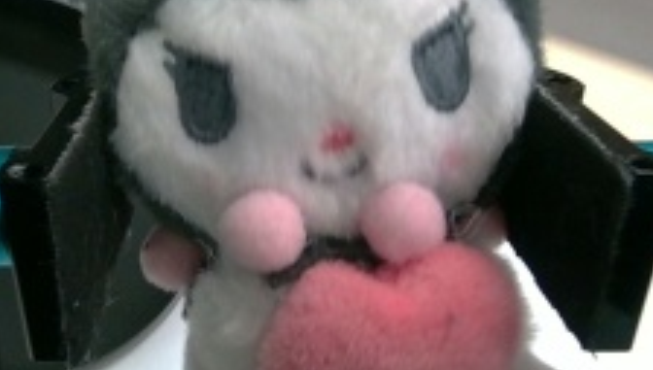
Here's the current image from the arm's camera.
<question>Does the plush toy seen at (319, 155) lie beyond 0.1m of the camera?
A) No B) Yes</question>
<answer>A</answer>
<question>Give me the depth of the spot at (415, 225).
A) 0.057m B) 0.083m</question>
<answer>B</answer>
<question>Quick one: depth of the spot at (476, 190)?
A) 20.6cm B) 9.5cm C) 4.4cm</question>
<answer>B</answer>
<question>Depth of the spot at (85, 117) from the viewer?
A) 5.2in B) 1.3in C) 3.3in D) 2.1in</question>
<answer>C</answer>
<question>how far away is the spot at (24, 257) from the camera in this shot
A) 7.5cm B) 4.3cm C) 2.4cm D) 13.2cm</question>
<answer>A</answer>
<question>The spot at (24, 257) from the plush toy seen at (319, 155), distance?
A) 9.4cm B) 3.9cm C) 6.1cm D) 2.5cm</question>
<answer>B</answer>
